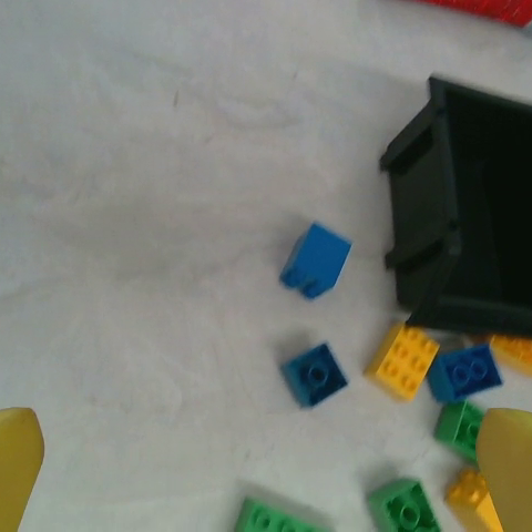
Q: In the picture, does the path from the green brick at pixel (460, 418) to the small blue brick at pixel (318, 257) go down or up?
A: Up
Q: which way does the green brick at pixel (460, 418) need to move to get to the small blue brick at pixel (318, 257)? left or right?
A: Left
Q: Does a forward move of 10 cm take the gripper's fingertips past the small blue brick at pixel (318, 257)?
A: No
